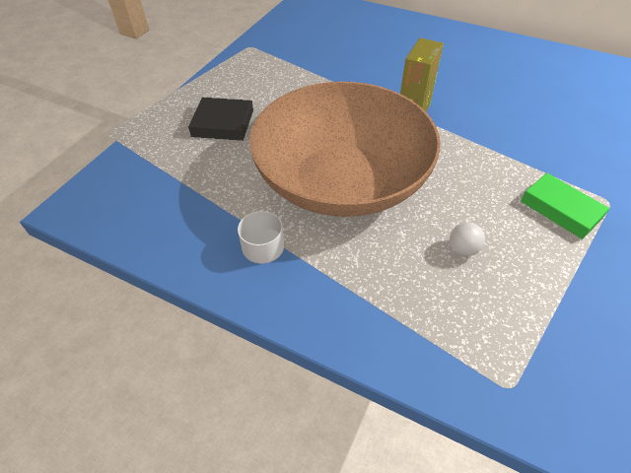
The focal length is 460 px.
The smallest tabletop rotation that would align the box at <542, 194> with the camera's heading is 41°.
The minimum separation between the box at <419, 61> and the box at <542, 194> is 0.190 m.
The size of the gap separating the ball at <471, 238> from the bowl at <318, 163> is 0.061 m.
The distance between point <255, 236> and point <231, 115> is 0.229 m.
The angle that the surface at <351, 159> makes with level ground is 0°.
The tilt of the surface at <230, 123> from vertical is 89°.
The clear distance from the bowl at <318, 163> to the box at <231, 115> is 0.060 m.
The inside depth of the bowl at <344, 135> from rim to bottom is 0.067 m.
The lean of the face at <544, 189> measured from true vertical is 90°.
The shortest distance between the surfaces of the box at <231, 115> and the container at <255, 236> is 0.177 m.
